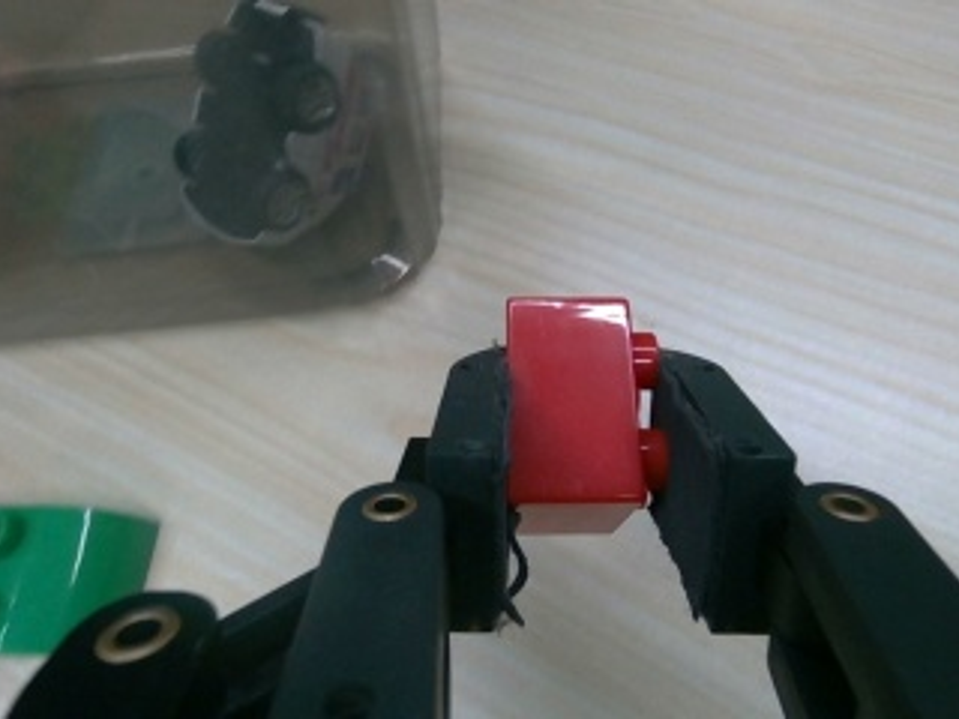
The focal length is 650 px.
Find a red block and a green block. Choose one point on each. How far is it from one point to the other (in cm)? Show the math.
Red block: at (576, 411), depth ≈ 9.7 cm
Green block: at (4, 576), depth ≈ 14.3 cm
Offset across the image ≈ 12.9 cm
Depth offset = 14.3 - 9.7 = 4.6 cm
Straight-line distance = √(offset across the image² + depth offset²) = √(12.9² + 4.6²) = 13.7 cm
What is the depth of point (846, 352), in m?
0.176
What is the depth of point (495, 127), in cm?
22.4
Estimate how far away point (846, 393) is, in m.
0.171
